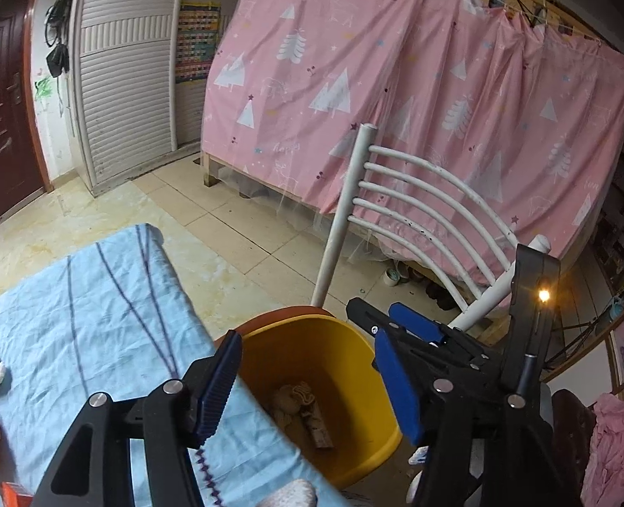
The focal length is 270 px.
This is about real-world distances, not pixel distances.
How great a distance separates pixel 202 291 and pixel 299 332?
875 millimetres

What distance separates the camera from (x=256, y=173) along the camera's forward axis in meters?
1.38

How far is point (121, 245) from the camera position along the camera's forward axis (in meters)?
0.25

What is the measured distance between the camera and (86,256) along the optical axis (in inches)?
8.83

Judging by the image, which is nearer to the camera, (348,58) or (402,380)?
(402,380)

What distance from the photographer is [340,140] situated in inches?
42.63

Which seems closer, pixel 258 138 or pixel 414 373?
pixel 414 373

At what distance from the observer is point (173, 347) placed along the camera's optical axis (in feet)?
0.61

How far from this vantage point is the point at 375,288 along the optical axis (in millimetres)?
1306

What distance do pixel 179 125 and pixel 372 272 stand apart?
72.56 inches

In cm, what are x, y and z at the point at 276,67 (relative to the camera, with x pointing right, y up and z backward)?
(-16.6, 90.9, -106.9)

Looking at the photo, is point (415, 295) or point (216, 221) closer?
point (415, 295)

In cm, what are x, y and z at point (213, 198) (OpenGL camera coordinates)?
(-63.0, 35.9, -161.3)

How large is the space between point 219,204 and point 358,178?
51.38 inches

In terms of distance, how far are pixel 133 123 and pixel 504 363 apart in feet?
6.97

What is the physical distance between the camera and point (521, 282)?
0.364 ft

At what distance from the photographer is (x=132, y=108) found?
134.3 centimetres

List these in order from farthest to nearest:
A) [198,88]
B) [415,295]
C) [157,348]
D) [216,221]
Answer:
[198,88] → [216,221] → [415,295] → [157,348]

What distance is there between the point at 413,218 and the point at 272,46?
3.531 feet

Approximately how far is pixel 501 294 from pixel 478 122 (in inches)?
32.96

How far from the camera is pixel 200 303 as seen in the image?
106.3 cm

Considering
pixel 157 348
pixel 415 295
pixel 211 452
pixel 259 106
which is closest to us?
pixel 211 452

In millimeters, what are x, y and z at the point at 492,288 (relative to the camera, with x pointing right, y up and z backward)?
(283, -50, -348)
